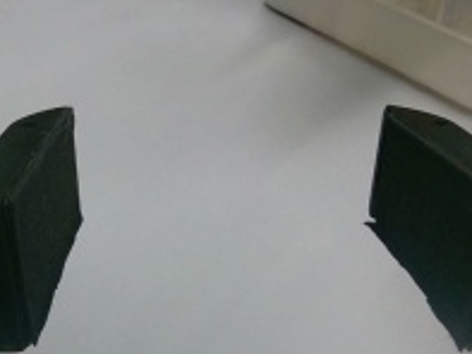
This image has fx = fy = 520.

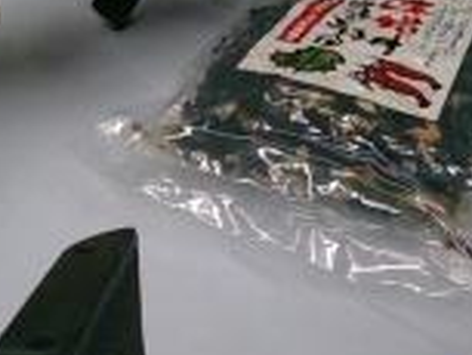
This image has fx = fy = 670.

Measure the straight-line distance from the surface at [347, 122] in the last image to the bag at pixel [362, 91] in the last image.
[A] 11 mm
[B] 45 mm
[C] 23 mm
C
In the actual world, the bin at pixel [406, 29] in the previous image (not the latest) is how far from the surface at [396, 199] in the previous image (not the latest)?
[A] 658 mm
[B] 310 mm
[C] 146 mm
B
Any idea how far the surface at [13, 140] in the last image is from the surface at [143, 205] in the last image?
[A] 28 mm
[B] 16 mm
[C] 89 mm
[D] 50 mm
C
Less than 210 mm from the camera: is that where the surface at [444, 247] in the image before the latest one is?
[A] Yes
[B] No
A
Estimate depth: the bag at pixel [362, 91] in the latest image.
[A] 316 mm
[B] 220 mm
A
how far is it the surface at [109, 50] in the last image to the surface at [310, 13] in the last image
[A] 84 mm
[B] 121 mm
B
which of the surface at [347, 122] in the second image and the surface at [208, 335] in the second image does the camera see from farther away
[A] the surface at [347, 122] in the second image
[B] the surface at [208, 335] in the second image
A
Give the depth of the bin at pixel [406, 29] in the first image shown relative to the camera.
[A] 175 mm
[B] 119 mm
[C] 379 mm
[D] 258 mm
C
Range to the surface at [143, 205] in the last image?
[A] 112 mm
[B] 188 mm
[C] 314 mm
C
